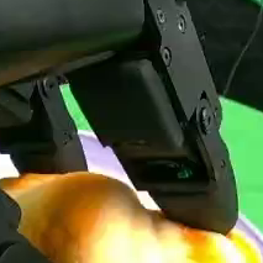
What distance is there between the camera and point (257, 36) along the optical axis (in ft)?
2.569

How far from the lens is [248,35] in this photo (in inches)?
30.83

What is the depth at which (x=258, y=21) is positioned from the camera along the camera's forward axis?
0.773 m

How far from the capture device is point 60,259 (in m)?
0.130

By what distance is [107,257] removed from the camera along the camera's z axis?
131 mm

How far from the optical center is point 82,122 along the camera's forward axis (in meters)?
0.330

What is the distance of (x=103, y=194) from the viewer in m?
0.141

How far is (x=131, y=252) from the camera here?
133 millimetres
